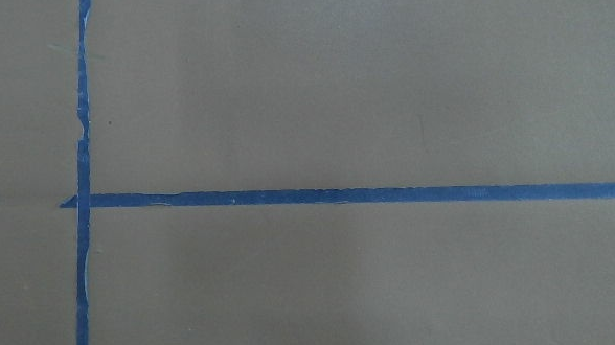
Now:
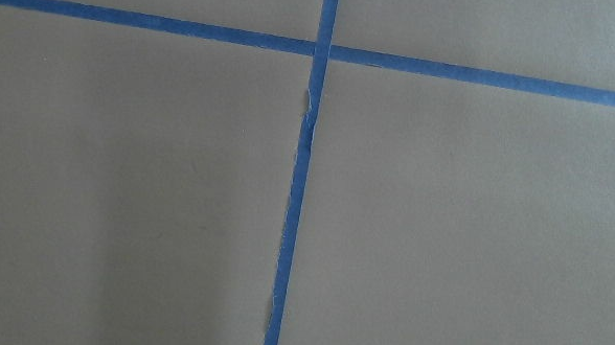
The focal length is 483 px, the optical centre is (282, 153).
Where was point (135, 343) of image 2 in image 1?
out of view
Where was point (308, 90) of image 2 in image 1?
out of view
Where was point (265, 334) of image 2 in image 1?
out of view
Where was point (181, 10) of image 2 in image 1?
[504, 174]
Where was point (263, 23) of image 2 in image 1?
[596, 171]
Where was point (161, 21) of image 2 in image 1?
[484, 189]
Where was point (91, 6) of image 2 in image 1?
[406, 187]
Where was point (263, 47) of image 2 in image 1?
[602, 196]
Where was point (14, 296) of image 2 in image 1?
out of view
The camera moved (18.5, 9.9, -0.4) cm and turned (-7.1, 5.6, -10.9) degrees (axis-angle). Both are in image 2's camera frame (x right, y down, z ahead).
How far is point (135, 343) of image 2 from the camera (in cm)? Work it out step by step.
Same point in image 1: out of view, so can't triangulate
Depth ≈ 35.6 cm
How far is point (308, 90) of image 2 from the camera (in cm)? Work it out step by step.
Same point in image 1: out of view, so can't triangulate
Depth ≈ 34.1 cm
